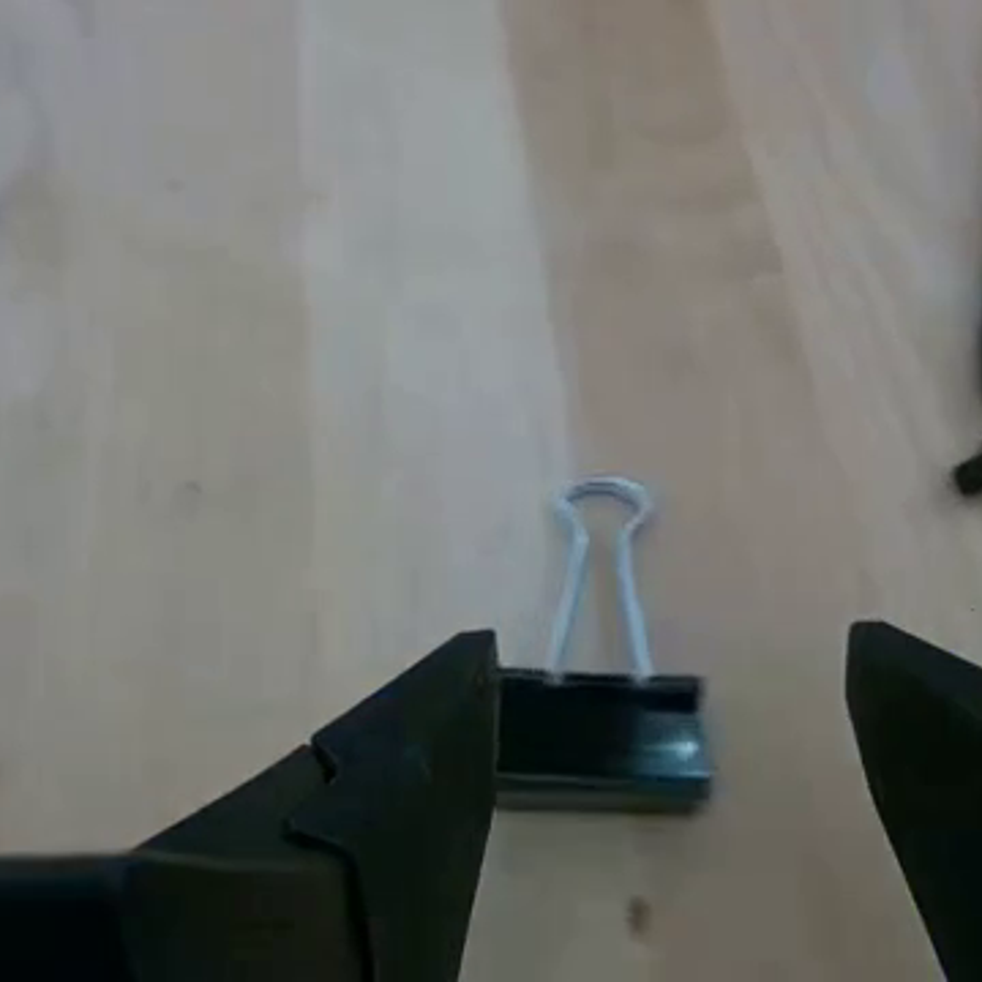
Up or down in my own frame, to aim at the black binder clip at column 601, row 743?
=> down
